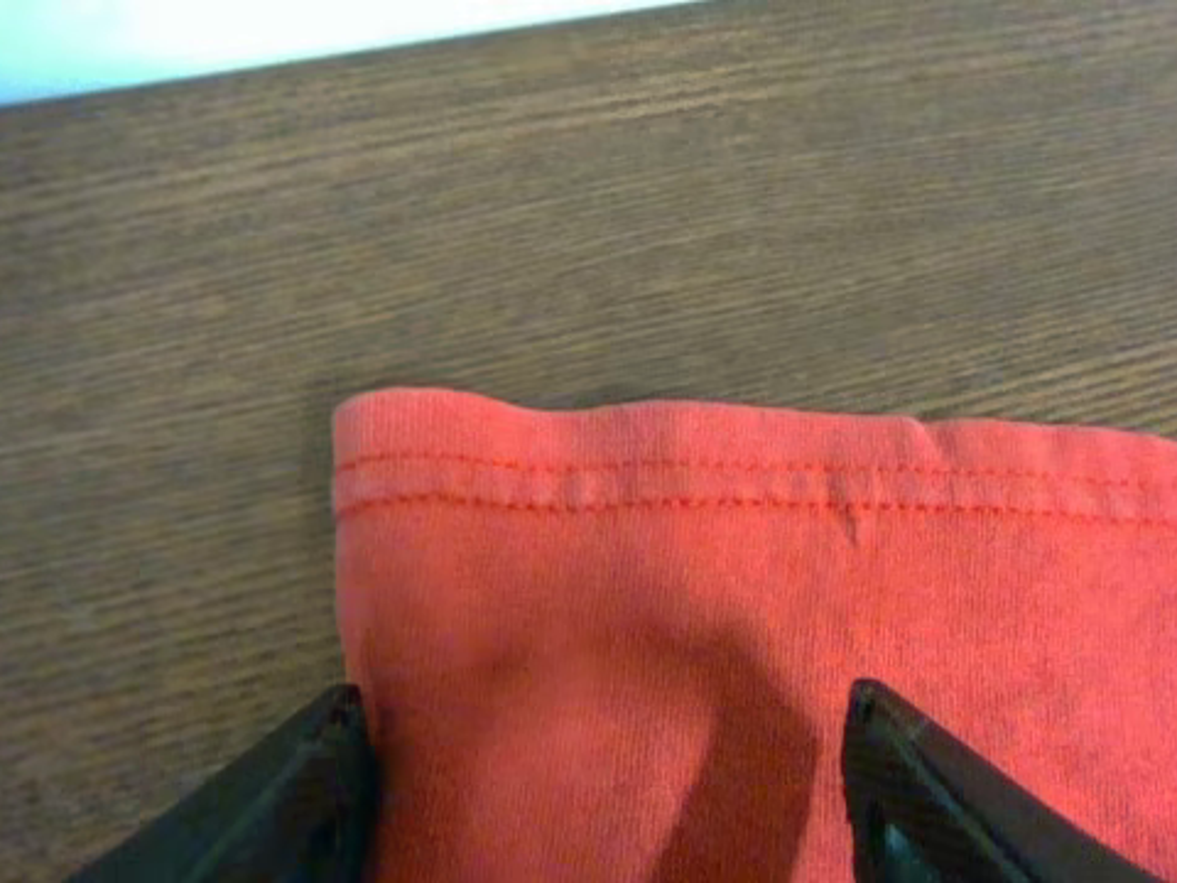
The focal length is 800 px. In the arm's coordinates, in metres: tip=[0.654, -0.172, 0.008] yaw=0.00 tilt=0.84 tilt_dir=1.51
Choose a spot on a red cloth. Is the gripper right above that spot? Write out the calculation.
Red cloth: pixel (636, 575)
Where the gripper would land: (601, 726)
Error right in the image ≈ 0.004 m
Error up in the image ≈ 0.019 m
Image right, in the arm's axes = (cos(yaw), sin(yaw)) = (cos(0.00), sin(0.00)) = (1.000, 0.000)
Image up, in the arm's axes = (-sin(yaw), cos(yaw)) = (0.000, 1.000)
Move = error right × image right + error up × image up = 0.004 × (1.000, 0.000) + 0.019 × (0.000, 1.000) = (0.004, 0.019) m
New position = tip + move = (0.654, -0.172) + (0.004, 0.019) = (0.658, -0.153) m
Length of the move = √(0.004² + 0.019²) = 0.019 m
Lined up (within 0.02 m)? 0.019 < 0.02, so yes
